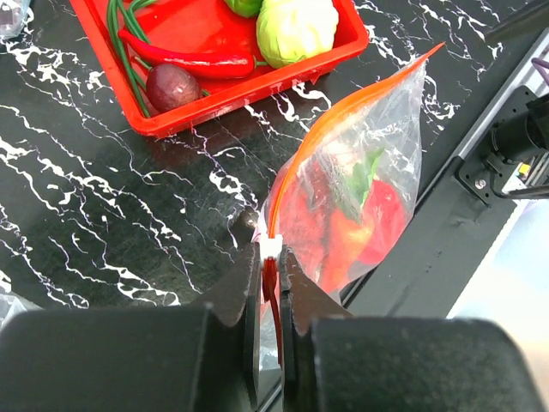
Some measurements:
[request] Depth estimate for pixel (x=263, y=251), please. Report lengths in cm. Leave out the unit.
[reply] 13.7
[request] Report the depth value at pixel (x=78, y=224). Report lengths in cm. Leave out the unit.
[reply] 38.4
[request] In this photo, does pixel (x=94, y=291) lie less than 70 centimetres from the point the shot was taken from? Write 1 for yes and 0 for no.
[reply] 1
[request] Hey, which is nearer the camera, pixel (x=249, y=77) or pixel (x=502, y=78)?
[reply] pixel (x=249, y=77)
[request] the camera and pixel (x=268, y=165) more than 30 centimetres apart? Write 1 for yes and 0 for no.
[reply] 1
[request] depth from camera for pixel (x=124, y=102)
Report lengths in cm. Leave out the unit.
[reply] 33.3
